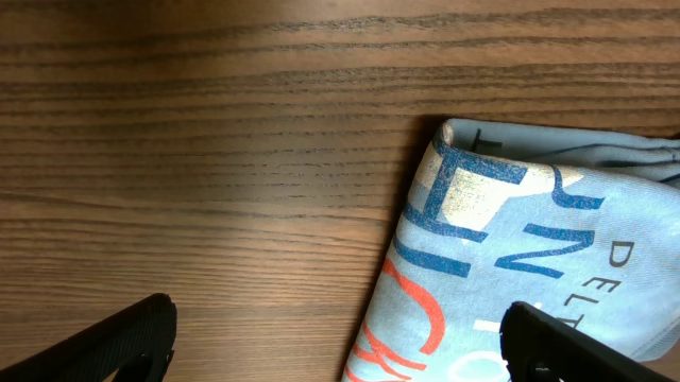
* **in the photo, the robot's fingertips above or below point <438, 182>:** below
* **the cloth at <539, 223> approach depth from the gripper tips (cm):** 5
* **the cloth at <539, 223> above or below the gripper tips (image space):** above
